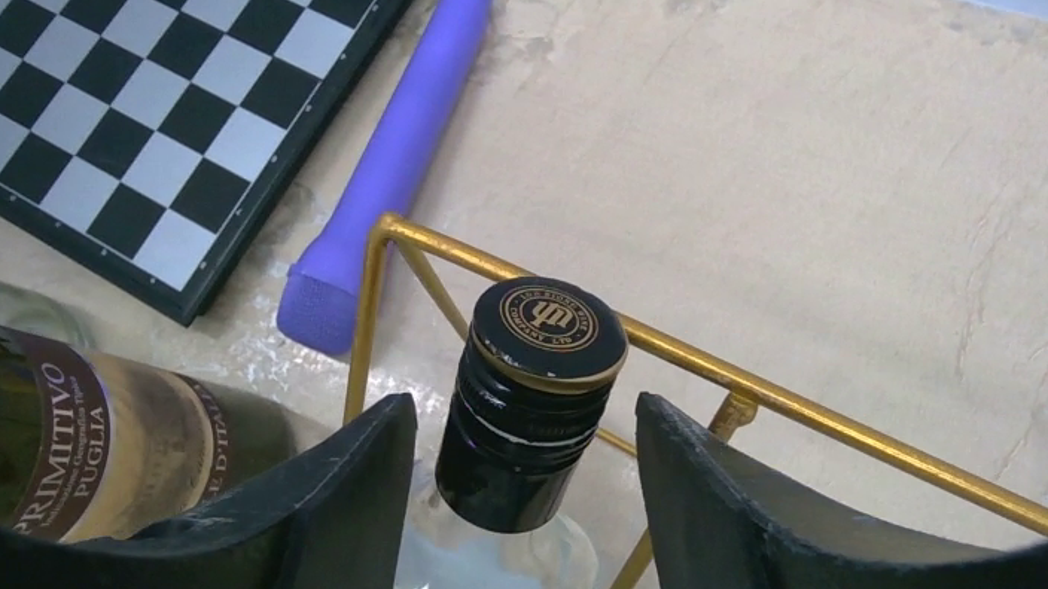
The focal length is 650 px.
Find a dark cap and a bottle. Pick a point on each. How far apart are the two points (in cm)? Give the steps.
Dark cap: at (547, 347), depth: about 11.1 cm
Bottle: at (69, 443), depth: about 18.5 cm
Offset across the image: about 13.9 cm
Depth offset = 18.5 - 11.1 = 7.4 cm
Distance = sqrt(offset across the image^2 + depth offset^2) = sqrt(13.9^2 + 7.4^2) = 15.7 cm
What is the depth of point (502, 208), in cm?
36.4
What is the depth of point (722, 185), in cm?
35.6
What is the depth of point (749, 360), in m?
0.334
